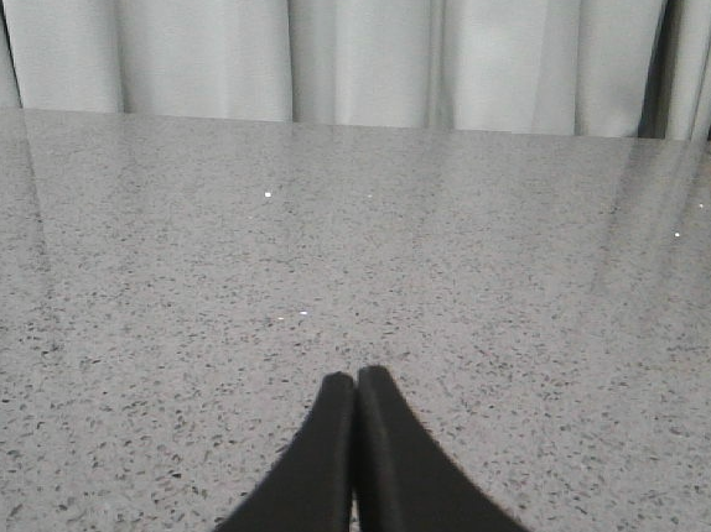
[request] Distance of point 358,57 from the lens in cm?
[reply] Approx. 58.8 cm
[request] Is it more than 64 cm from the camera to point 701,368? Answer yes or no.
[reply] No
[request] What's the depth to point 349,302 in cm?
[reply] Approx. 30.0 cm
